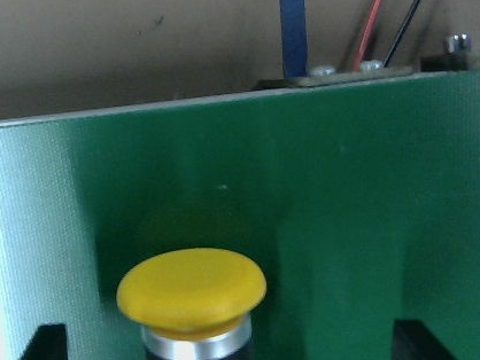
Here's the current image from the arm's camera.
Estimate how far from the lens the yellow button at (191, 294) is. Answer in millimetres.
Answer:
About 137 mm
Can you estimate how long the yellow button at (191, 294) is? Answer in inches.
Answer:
About 1.6 in
